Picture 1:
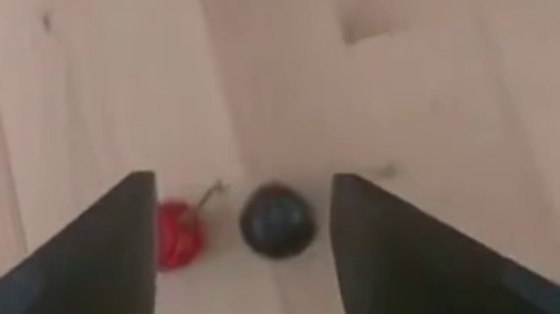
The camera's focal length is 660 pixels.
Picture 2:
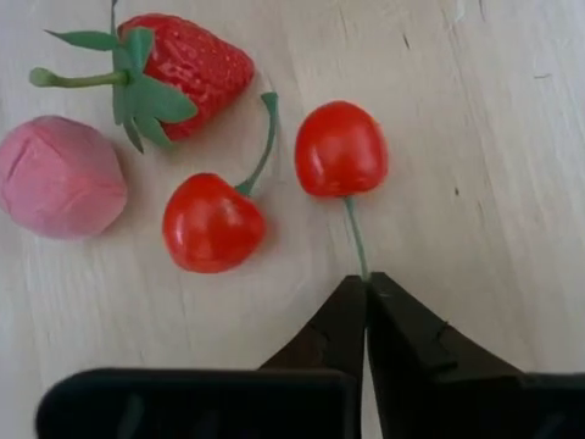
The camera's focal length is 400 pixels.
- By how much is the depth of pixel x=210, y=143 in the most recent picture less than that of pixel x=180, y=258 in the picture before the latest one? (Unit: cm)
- 11.8 cm
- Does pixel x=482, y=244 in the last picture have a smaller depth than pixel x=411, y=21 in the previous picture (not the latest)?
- yes
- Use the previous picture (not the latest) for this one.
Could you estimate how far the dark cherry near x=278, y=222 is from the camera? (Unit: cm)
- 22.2 cm
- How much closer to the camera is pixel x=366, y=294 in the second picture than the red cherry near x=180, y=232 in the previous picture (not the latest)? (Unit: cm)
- 14.4 cm
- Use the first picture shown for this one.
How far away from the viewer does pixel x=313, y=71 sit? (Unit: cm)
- 24.0 cm
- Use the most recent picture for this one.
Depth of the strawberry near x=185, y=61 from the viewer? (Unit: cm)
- 9.6 cm
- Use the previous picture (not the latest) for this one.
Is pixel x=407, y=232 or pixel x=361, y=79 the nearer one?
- pixel x=407, y=232
